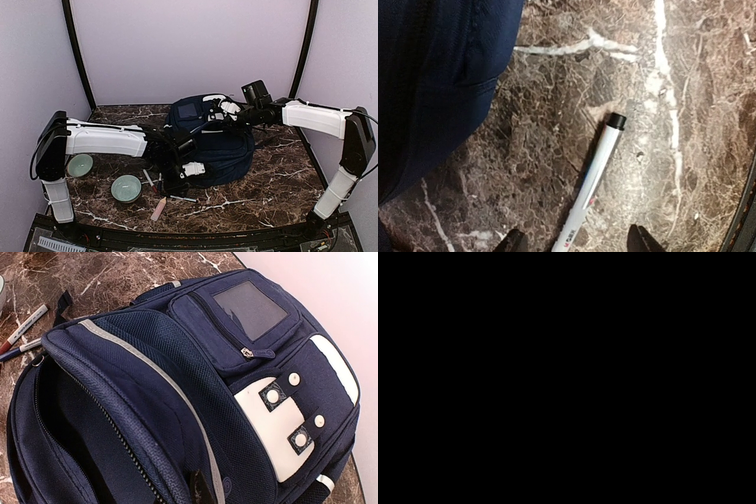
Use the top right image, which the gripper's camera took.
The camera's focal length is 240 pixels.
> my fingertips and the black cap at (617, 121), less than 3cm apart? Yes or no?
No.
